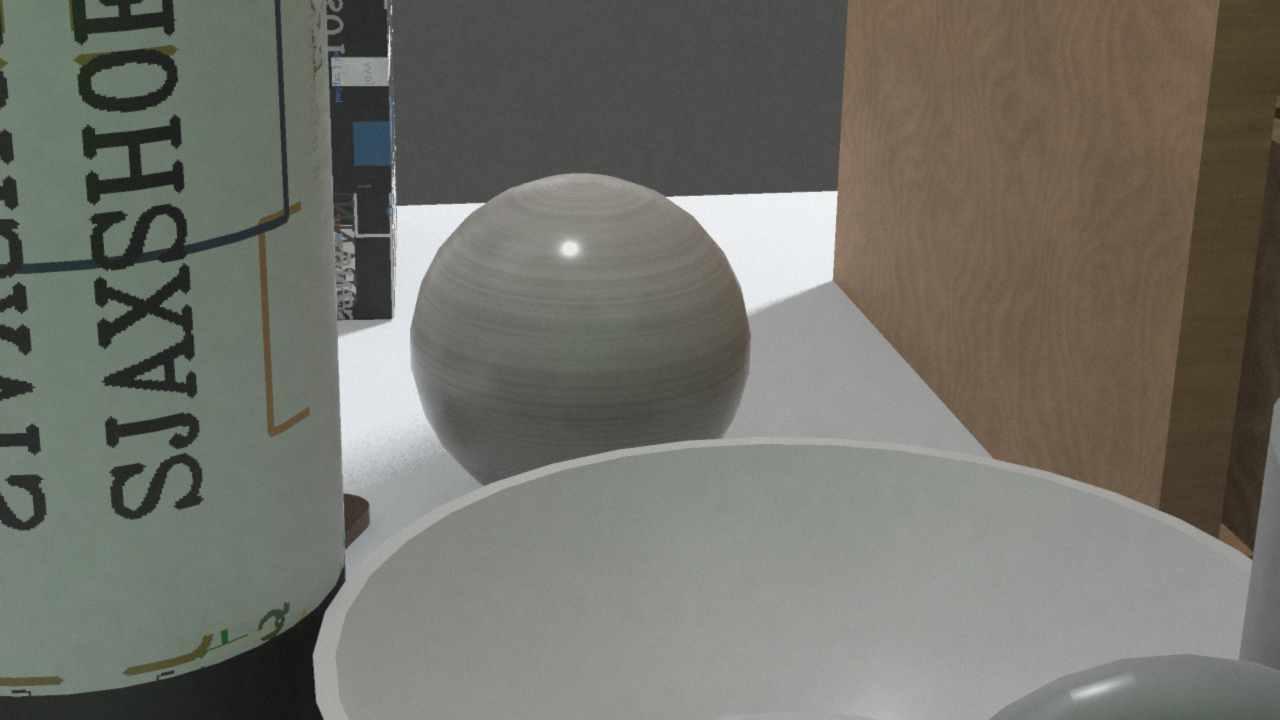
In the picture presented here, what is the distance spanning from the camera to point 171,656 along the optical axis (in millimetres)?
274

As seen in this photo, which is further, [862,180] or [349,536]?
[862,180]

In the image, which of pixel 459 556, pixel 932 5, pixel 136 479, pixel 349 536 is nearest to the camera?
pixel 136 479

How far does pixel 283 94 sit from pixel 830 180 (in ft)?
9.532

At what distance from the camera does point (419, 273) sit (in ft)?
1.811

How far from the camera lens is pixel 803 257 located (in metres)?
0.571

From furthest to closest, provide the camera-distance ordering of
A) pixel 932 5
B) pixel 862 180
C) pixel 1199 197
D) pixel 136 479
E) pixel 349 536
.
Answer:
pixel 862 180 → pixel 932 5 → pixel 349 536 → pixel 1199 197 → pixel 136 479

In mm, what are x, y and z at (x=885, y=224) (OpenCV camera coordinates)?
(60, -33, 508)

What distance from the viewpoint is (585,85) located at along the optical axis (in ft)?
12.027

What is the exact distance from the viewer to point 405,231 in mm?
586

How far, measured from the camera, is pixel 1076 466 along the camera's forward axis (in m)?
0.403

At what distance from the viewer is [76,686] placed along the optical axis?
0.887ft

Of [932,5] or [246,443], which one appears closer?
[246,443]

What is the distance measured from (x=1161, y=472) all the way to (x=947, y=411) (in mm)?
106

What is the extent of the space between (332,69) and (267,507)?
0.234 meters

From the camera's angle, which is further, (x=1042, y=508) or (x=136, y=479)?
(x=1042, y=508)

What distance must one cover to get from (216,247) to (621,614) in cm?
11.0

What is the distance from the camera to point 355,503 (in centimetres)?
41.1

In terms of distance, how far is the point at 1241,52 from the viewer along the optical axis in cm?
34.0

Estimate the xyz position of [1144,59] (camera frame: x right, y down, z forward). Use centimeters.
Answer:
(8.8, -5.2, 36.4)

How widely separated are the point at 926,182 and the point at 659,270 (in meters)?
0.114

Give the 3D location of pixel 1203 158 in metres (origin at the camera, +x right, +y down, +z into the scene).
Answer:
(0.093, -0.033, 0.346)

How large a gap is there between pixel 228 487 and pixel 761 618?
108 mm
